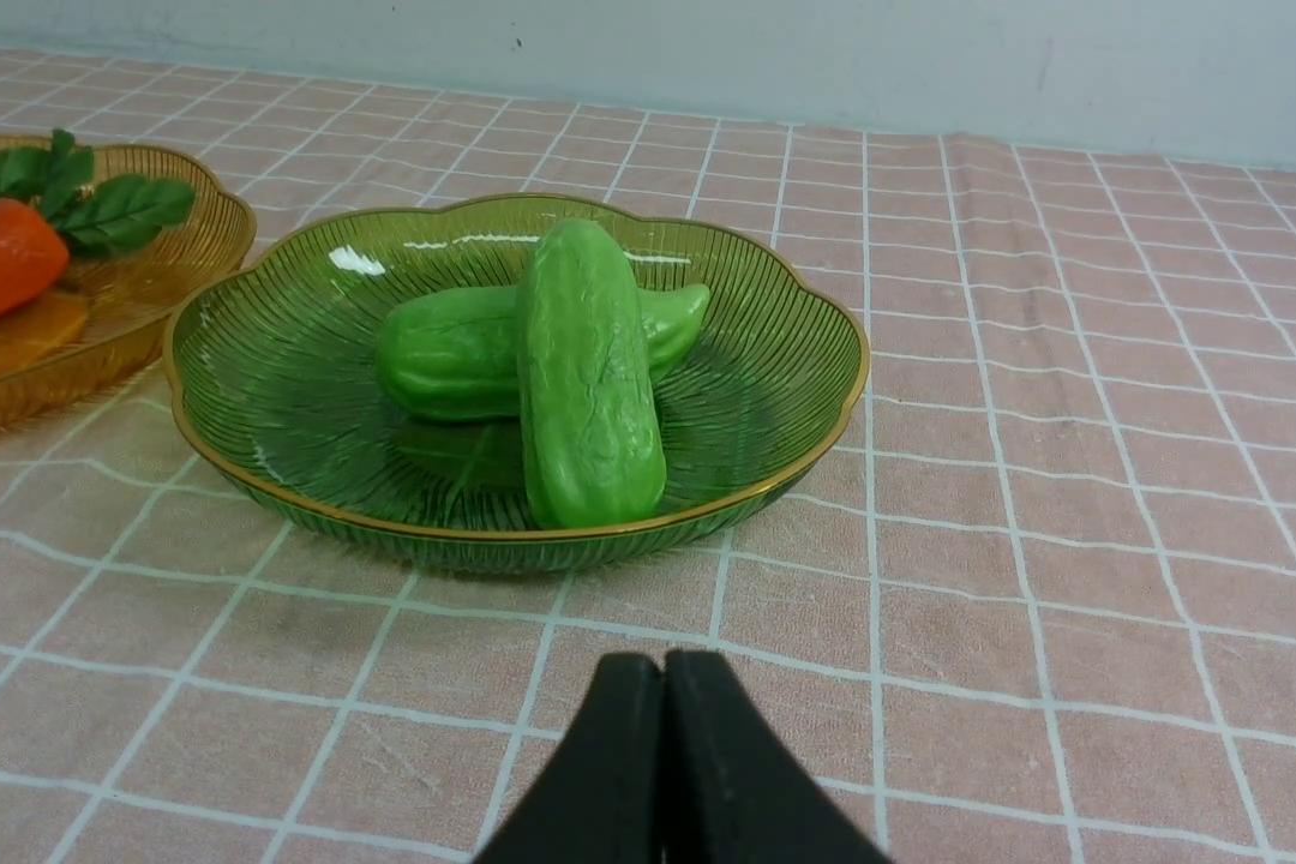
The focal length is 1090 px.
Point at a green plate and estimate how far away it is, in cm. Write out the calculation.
Position in the image: (388, 481)
Endpoints: (176, 423), (867, 345)
Apparent size = sqrt((867 - 176)^2 + (423 - 345)^2) = 695 px
Real size ≈ 23.8 cm
Depth = focal length * real size / apparent size = 1090 * 23.8 / 695 = 37.3 cm
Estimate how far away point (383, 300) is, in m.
0.469
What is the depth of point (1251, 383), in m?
0.468
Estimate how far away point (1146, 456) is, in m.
0.417
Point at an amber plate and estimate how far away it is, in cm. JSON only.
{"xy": [137, 286], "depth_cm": 48.7}
